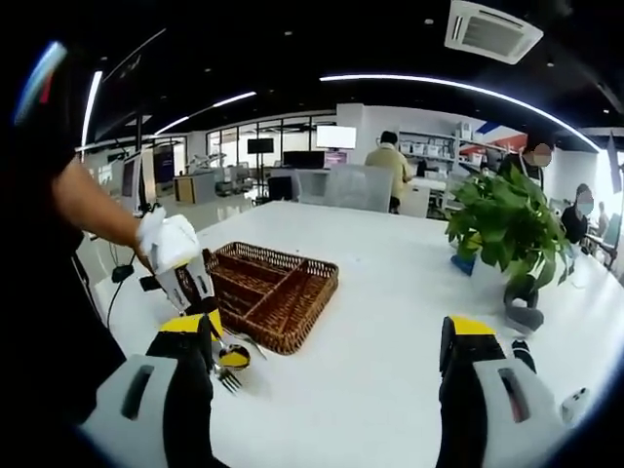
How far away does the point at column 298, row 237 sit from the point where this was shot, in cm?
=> 79.5 cm
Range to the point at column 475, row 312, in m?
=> 0.383 m
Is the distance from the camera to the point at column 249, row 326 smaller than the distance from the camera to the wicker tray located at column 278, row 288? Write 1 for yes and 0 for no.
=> 1
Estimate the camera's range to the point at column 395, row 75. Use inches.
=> 113.9 in
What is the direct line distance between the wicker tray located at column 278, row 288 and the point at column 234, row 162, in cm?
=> 638.4 cm
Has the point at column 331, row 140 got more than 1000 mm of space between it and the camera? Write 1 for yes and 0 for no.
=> 1
